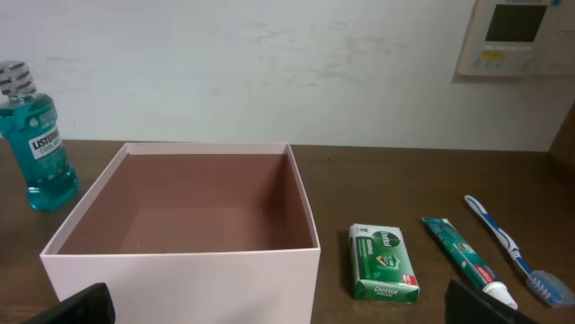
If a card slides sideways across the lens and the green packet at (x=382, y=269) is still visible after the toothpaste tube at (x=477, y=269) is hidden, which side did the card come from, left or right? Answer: right
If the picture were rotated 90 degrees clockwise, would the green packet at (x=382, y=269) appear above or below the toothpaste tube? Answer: above
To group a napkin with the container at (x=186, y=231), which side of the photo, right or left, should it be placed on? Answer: left
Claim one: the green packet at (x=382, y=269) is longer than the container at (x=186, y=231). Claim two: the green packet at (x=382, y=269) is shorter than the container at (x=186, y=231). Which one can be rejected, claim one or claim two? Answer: claim one
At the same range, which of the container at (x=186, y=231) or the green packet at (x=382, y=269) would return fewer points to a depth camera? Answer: the green packet
